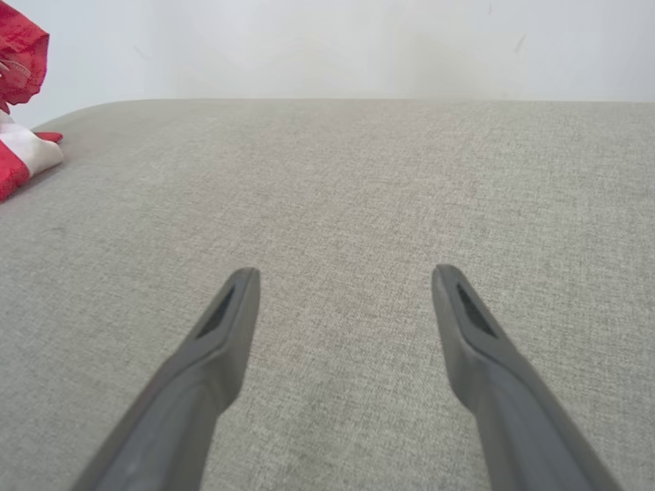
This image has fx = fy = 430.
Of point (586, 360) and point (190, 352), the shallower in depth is point (190, 352).
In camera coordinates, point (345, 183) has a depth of 24.3 cm.
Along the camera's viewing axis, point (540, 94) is 48.3 cm out.
